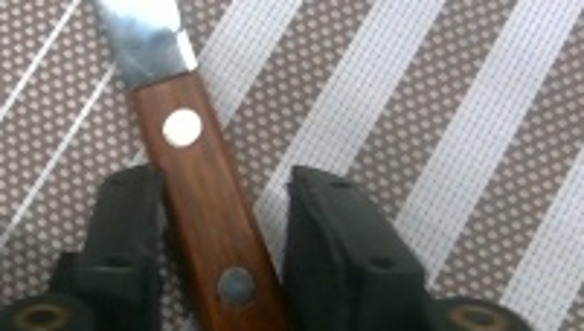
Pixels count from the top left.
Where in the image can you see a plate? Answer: not in the image
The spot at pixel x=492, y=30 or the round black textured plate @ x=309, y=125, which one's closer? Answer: no round black textured plate in view
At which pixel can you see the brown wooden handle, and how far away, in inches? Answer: x=184, y=132, 3.6 inches
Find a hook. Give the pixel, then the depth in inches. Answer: not found
